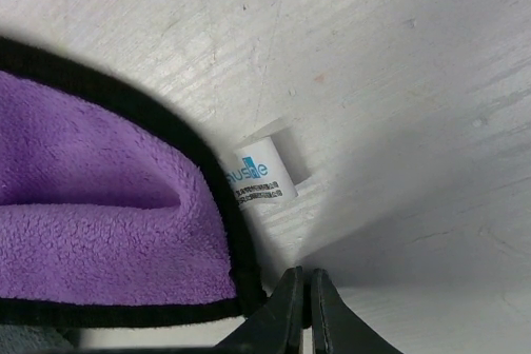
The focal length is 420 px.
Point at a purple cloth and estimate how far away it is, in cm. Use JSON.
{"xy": [89, 212], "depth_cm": 13.2}
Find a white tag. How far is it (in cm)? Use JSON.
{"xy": [257, 175], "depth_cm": 13.4}
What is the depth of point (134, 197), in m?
0.14
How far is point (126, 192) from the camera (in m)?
0.14
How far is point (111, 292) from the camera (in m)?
0.14
